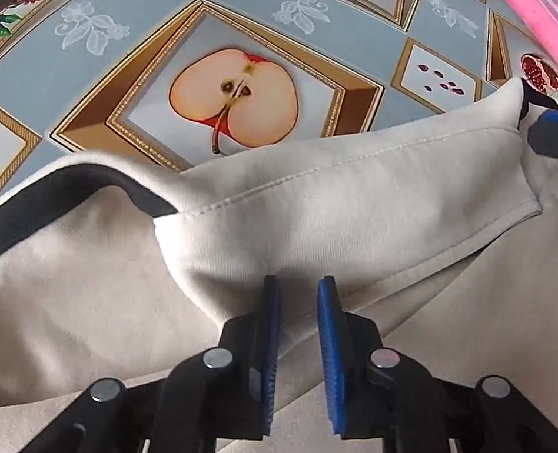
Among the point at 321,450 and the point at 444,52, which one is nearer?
the point at 321,450

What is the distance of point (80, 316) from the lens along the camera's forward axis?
110 mm

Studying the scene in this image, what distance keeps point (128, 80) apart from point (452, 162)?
163 mm

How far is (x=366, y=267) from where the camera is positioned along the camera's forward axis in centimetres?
13.4

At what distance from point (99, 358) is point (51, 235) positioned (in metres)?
0.048

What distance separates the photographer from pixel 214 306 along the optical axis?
4.50 inches

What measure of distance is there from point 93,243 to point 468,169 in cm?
16.1

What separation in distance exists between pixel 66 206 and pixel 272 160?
0.077 m

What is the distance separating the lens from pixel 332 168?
0.132 meters

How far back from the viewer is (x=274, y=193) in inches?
4.81

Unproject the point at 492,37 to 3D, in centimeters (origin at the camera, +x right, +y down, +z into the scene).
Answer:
(19.6, -17.1, 25.8)

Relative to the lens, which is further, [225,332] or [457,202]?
[457,202]

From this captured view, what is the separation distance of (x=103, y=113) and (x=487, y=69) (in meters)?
0.283

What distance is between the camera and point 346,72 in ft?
0.676

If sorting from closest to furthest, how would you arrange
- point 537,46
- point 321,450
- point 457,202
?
point 321,450, point 457,202, point 537,46

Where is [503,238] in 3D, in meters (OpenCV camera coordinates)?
(0.108, 0.007, 0.151)

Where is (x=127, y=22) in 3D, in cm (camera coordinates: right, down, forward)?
(-9.2, -12.0, 17.9)

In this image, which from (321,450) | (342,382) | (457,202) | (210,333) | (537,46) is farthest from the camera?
(537,46)

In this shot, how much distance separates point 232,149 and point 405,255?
9.0 cm

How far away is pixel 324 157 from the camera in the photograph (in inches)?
5.25

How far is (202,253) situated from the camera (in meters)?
0.111

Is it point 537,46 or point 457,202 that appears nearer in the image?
point 457,202

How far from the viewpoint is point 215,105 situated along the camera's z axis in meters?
0.172
